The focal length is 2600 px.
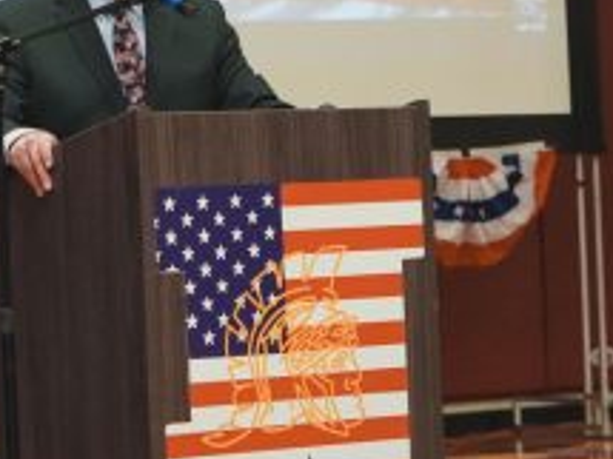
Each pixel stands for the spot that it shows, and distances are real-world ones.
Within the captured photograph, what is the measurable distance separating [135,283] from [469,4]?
21.4ft

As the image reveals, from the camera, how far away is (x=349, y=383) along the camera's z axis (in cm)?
345

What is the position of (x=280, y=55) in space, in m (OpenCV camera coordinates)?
(-0.09, -0.62, 9.21)

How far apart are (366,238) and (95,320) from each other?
0.38m

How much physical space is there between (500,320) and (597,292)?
409mm

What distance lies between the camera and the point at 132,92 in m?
3.94

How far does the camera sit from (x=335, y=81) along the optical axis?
934 centimetres

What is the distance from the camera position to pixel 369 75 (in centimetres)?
943

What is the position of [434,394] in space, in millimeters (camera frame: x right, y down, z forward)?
(173, 224, 3534)

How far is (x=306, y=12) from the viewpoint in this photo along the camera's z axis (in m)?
9.28

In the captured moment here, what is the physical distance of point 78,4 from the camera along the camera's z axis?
393 cm

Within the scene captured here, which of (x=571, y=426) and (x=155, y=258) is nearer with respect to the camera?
(x=155, y=258)

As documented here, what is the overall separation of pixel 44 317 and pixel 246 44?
5.51 meters

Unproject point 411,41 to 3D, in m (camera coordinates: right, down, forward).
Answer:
(0.39, -0.69, 9.55)

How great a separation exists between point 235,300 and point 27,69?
0.74 m

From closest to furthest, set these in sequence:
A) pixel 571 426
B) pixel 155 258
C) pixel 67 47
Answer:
1. pixel 155 258
2. pixel 67 47
3. pixel 571 426

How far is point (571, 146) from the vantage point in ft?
32.5

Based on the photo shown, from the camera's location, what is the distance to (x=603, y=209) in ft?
35.9

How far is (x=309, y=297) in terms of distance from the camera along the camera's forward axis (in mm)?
3418

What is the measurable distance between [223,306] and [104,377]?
21 centimetres

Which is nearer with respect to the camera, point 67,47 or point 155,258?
point 155,258

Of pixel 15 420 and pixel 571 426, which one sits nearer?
pixel 15 420

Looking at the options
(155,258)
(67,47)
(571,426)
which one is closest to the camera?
(155,258)
